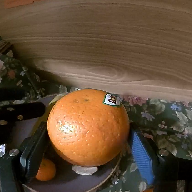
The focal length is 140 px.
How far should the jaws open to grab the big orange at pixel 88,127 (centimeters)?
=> 5.9 cm.
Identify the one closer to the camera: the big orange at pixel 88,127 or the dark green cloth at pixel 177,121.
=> The big orange.
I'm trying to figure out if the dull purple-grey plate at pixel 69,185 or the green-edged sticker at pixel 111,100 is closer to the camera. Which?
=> The green-edged sticker.
